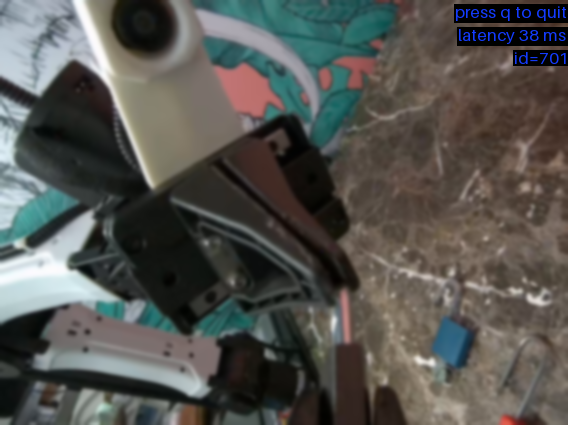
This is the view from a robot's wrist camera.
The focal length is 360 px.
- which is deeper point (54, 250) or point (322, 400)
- point (54, 250)
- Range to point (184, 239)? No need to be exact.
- 167 millimetres
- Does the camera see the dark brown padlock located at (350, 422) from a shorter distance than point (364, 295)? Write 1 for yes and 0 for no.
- 1
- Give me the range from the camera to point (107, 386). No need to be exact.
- 479 millimetres
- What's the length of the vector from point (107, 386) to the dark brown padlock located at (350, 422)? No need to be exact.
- 484 millimetres
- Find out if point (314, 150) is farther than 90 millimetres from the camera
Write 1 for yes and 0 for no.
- 1
